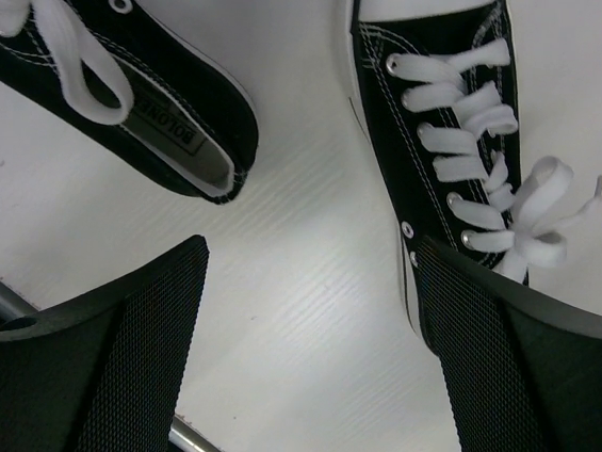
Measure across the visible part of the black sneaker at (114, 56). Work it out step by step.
Actual size ≈ 5.8 cm
Endpoints: (71, 124), (144, 11)
Apparent size = √((144 - 71)² + (124 - 11)²) = 135 px
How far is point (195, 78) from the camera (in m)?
0.181
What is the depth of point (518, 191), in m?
0.180
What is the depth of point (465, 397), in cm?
10.9
